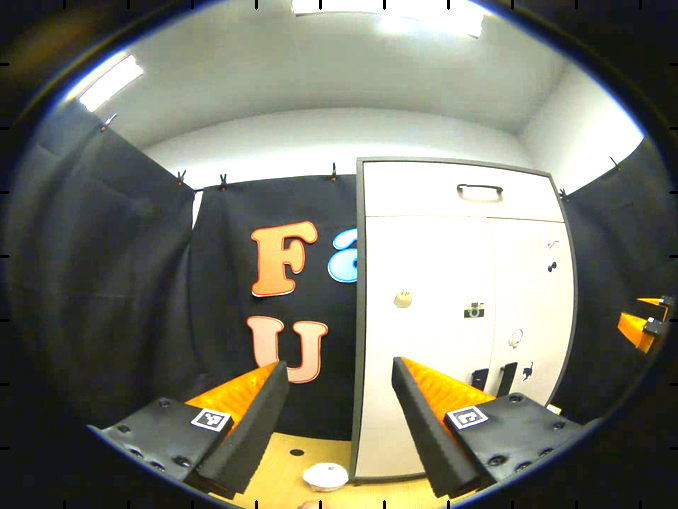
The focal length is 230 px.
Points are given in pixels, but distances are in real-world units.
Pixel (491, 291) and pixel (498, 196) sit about 25.2 cm from each other.
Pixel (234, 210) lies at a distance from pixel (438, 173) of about 82.9 cm.
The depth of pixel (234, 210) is 91.0 cm.
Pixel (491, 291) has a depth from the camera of 35.4 cm.
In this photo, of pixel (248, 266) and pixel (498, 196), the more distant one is pixel (248, 266).
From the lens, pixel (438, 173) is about 44.6 cm away.
